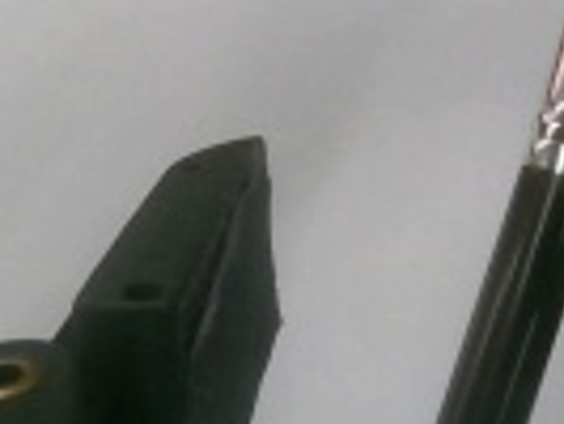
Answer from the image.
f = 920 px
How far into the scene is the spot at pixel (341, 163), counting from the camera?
About 29.5 cm.
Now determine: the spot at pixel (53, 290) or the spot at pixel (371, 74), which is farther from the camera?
The spot at pixel (371, 74).
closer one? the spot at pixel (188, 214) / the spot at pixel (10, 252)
The spot at pixel (188, 214).
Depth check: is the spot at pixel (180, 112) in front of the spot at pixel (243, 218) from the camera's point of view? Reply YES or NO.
NO.
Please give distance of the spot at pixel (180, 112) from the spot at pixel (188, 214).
About 22.7 cm.
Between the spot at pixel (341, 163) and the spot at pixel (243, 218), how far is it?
About 20.4 cm.
